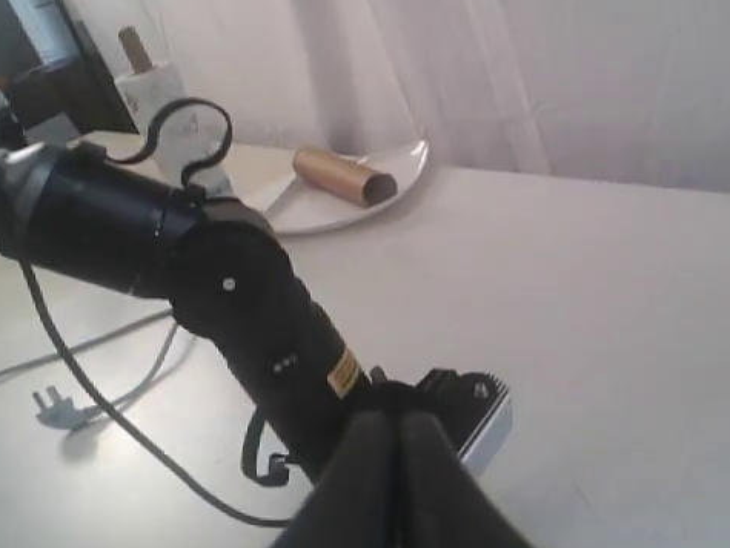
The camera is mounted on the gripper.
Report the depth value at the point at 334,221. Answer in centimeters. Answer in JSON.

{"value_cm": 92.8}

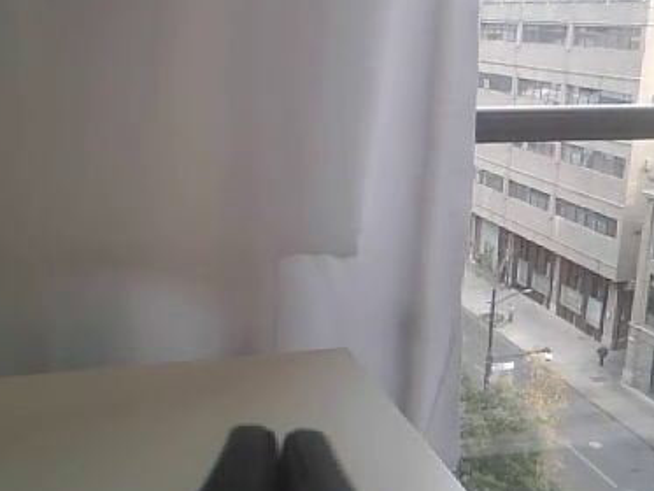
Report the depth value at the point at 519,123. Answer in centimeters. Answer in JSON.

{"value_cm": 96.2}

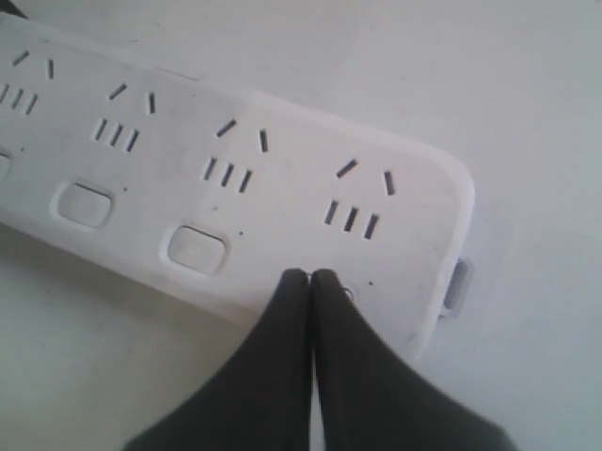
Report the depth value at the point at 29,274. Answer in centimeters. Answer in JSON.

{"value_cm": 18.2}

